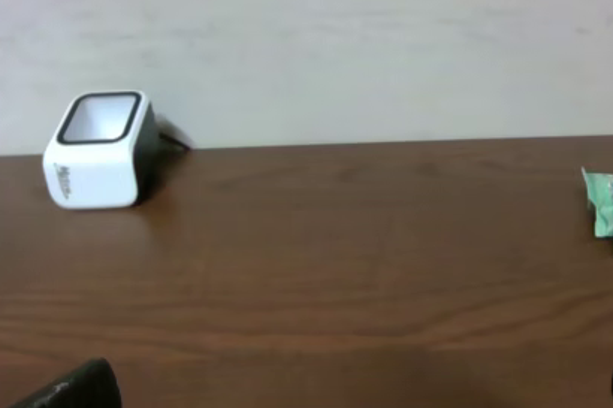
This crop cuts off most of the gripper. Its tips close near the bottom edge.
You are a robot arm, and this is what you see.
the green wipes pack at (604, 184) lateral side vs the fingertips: right
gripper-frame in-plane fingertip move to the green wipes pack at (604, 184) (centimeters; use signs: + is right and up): 23, -9
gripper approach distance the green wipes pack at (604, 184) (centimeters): 35
